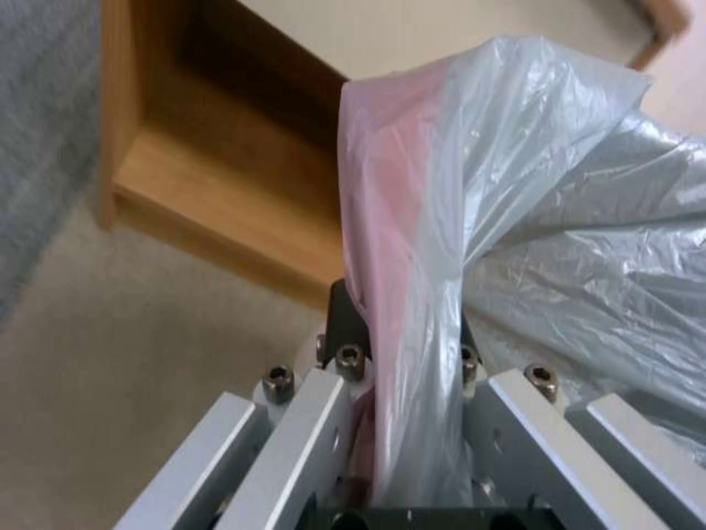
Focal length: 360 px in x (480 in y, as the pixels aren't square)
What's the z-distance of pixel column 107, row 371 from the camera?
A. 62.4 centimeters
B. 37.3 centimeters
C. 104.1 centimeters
B
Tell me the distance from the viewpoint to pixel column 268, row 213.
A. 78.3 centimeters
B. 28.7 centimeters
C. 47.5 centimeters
C
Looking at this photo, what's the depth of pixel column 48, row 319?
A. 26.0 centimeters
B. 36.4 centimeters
B
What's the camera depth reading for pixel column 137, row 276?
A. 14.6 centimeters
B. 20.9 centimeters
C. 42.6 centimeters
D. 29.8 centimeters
C
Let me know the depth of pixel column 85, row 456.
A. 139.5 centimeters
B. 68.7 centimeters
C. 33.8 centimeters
C
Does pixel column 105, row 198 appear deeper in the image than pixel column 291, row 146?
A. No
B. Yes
A
